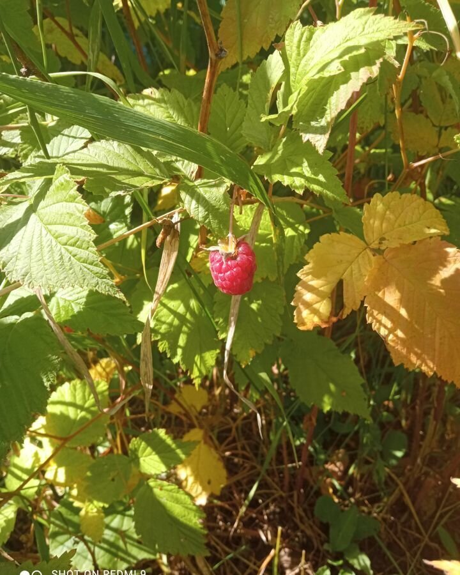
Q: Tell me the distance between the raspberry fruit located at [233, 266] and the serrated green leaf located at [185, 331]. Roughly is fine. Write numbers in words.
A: seven centimetres
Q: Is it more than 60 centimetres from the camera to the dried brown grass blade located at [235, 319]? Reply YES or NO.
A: NO
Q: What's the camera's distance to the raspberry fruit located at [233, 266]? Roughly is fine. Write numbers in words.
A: twenty-five centimetres
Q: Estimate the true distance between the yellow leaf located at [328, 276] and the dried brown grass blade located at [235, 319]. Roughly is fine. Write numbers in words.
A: four centimetres
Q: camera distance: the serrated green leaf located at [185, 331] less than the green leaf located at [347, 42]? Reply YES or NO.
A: NO
